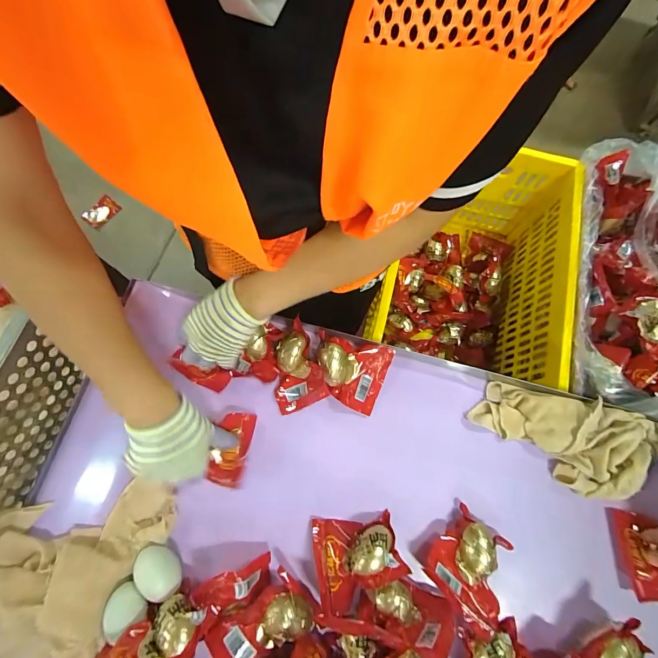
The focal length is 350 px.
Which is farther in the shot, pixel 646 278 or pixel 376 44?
pixel 646 278

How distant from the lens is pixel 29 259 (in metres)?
0.26

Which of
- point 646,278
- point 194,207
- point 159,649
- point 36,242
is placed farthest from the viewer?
point 646,278

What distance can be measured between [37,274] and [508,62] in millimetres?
330

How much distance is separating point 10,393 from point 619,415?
2.577ft

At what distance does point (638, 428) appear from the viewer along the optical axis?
0.45 metres

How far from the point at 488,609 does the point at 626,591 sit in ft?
0.63

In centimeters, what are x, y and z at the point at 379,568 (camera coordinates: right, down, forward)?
(5.9, 27.8, 40.1)

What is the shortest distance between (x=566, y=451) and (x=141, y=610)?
0.56 meters

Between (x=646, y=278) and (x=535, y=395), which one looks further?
(x=646, y=278)

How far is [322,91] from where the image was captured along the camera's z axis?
18.5cm

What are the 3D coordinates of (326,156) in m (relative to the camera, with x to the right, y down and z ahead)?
(-0.002, -0.109, 0.220)

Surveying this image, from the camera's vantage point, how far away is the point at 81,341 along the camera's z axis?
0.30 m

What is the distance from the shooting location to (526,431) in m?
0.48

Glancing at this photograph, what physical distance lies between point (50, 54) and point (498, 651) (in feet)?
2.02

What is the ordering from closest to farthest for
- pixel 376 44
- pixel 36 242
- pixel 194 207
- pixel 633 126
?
pixel 376 44 → pixel 194 207 → pixel 36 242 → pixel 633 126

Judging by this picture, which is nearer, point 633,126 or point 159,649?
point 159,649

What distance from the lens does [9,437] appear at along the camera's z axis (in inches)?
17.38

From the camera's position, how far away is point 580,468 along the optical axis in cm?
46.5

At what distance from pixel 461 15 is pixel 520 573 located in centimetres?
56.4

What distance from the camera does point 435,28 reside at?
15.0cm

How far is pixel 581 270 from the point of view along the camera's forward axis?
58.3 cm

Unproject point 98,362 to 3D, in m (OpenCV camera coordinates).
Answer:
(-0.213, 0.031, 0.318)
